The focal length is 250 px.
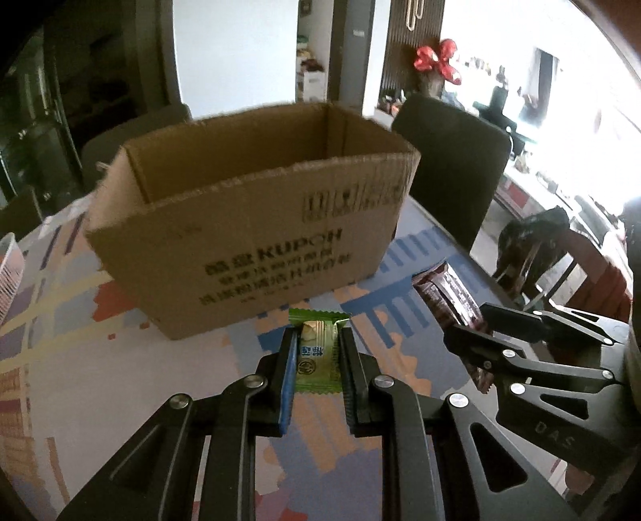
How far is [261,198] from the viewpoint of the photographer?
0.132 metres

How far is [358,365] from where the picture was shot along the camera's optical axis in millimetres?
82

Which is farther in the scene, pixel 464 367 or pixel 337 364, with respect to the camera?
pixel 464 367

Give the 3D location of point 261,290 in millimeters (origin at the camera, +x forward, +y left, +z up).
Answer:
(200, 49, -25)

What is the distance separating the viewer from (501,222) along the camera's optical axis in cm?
161.0

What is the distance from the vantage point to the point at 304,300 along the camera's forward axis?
0.246 meters

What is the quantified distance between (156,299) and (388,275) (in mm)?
232

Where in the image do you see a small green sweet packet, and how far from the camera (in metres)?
(316, 357), 0.101 metres

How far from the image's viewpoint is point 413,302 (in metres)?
0.252

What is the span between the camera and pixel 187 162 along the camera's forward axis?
21.8 centimetres

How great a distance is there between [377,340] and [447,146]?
60.2 cm

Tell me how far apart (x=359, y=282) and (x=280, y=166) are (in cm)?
16.2

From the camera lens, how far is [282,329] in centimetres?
22.5

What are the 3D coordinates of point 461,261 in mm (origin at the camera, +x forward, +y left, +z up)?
(296, -190, 0)

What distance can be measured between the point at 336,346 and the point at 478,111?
4.045 m

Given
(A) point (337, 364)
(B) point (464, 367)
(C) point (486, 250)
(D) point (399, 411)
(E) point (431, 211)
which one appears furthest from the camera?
(C) point (486, 250)

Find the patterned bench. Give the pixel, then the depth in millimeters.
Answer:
(119, 361), 179 millimeters

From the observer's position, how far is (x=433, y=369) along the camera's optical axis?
0.664 feet

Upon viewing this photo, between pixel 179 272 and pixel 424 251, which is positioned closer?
pixel 179 272
